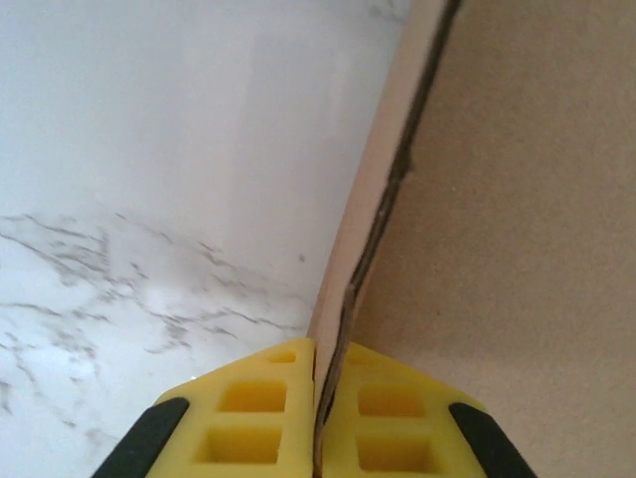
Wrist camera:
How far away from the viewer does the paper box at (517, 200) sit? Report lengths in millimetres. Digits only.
111

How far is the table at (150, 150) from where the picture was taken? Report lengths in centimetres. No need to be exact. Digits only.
11

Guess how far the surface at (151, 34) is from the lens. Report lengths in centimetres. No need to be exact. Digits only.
11

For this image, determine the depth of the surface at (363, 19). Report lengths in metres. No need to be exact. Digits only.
0.10

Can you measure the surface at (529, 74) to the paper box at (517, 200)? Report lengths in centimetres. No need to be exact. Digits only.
3

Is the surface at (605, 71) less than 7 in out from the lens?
yes

